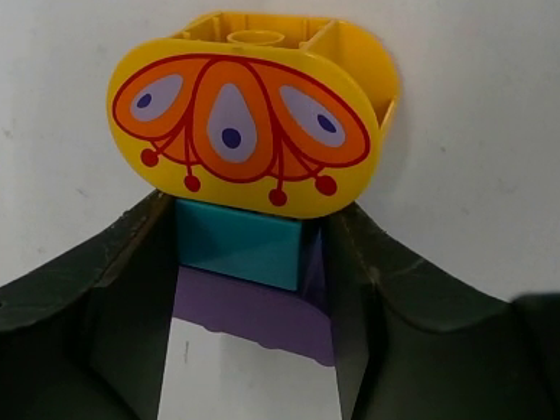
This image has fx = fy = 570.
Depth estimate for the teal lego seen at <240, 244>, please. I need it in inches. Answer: 5.2 in.
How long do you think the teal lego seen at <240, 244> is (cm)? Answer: 3.0 cm.
